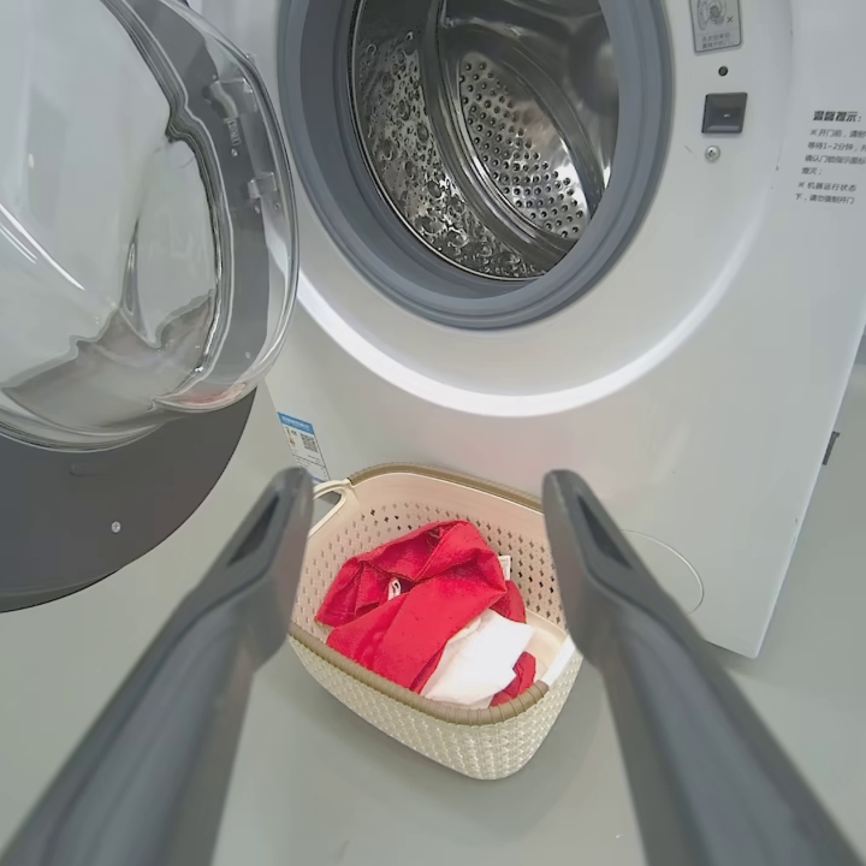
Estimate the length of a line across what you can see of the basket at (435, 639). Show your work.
Physical span ≈ 25.5 cm
Edge pixels: (415, 751), (466, 478)
Span in the image = √((466 - 415)² + (751 - 478)²) = 278 px
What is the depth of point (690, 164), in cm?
35.3
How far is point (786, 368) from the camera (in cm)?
37.0
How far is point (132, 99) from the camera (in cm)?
30.4
